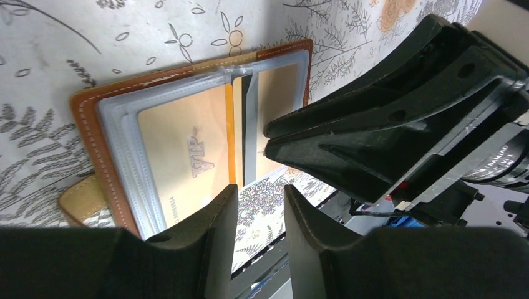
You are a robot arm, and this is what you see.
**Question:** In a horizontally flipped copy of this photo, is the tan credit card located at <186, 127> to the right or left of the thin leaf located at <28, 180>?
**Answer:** left

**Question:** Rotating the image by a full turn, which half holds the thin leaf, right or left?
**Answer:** left

